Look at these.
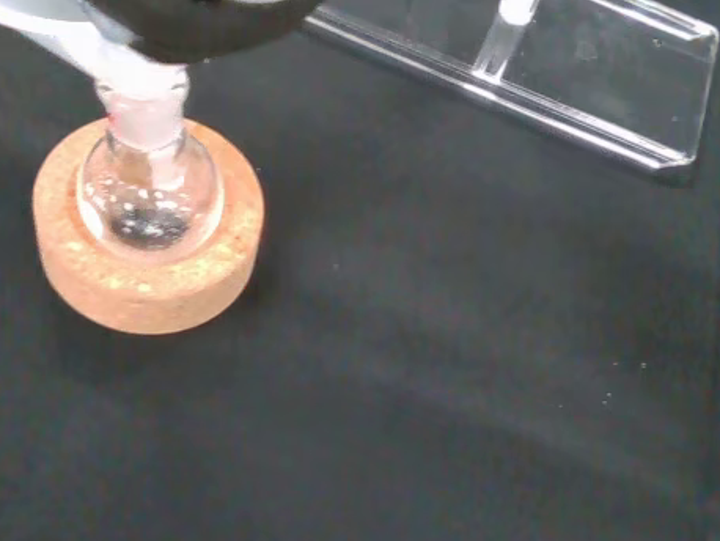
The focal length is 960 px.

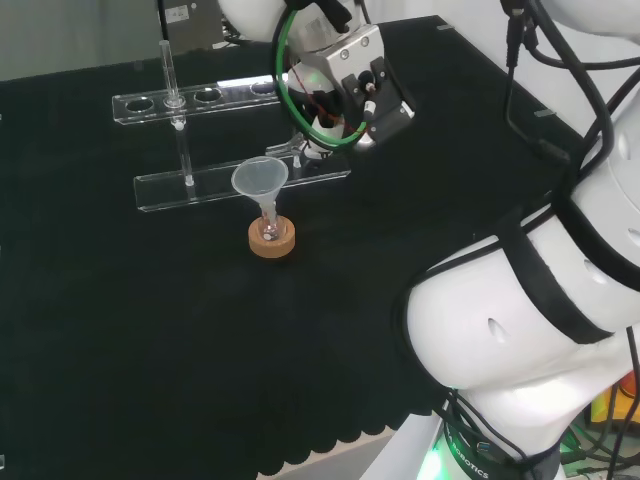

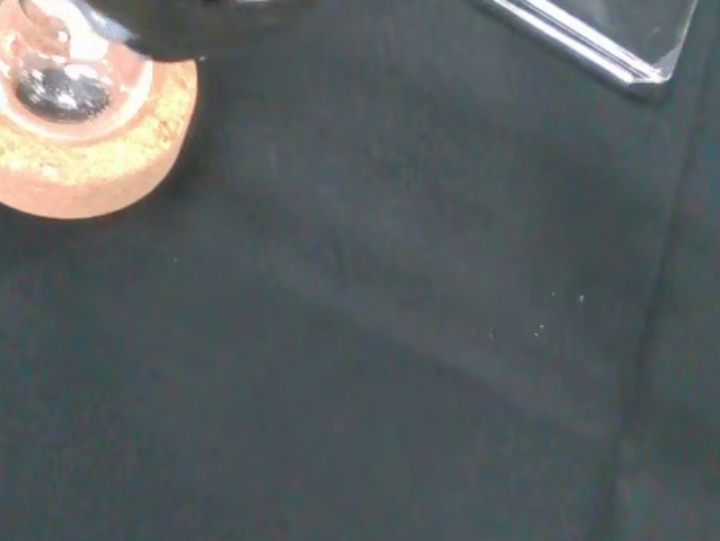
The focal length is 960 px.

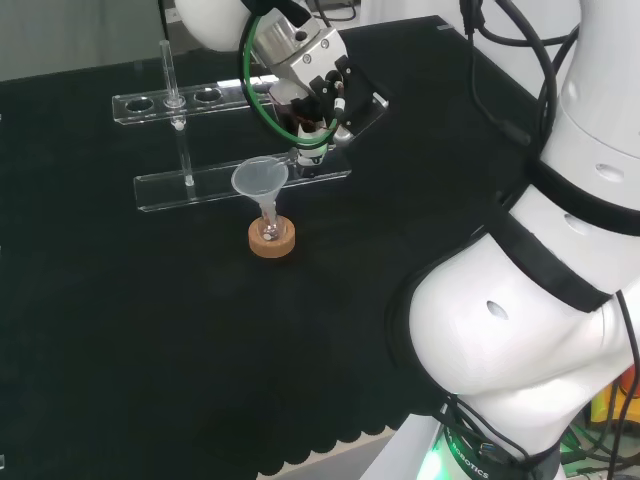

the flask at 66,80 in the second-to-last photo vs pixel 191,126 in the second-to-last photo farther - pixel 191,126 in the second-to-last photo
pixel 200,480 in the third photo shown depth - 29.2 centimetres
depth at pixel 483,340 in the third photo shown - 34.0 centimetres
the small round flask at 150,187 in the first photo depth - 31.5 centimetres
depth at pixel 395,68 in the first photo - 43.2 centimetres
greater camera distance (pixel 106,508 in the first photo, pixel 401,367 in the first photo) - pixel 401,367 in the first photo
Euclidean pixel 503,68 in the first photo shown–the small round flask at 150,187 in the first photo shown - 19.9 centimetres
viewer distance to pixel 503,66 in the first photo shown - 44.6 centimetres
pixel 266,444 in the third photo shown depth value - 30.2 centimetres
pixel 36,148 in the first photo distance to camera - 36.9 centimetres
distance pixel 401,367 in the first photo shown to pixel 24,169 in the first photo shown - 16.0 centimetres
